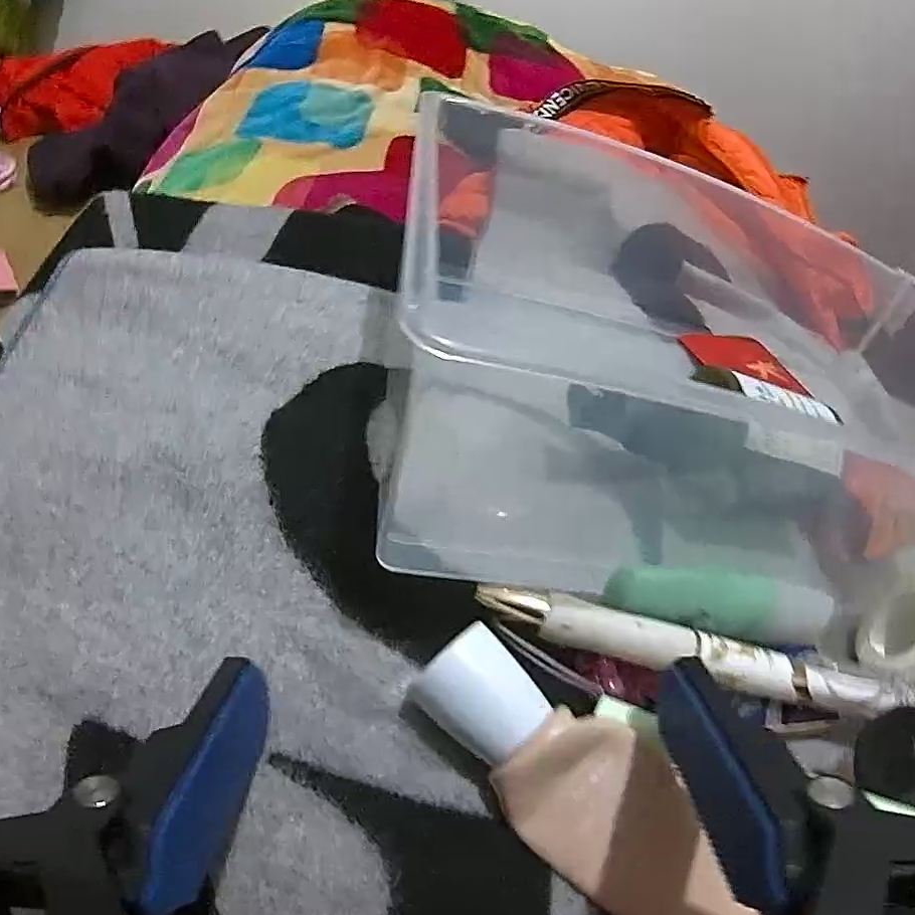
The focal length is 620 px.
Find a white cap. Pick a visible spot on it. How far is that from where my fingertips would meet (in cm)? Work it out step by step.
Where the fingertips would meet: at (464, 664), depth ≈ 13.1 cm
White cap: at (473, 688), depth ≈ 11.4 cm
Forward = object depth − fingertip depth = 11.4 − 13.1 = -1.7 cm
Right of the fingertips ≈ 0.2 cm
Down from the fingertips ≈ 0.0 cm
Total distance = √(forward² + right² + down²) = √((-1.7)² + 0.2² + 0.0²) = 1.7 cm
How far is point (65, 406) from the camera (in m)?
0.150
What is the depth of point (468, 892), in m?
0.105
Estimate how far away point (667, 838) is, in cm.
10.7
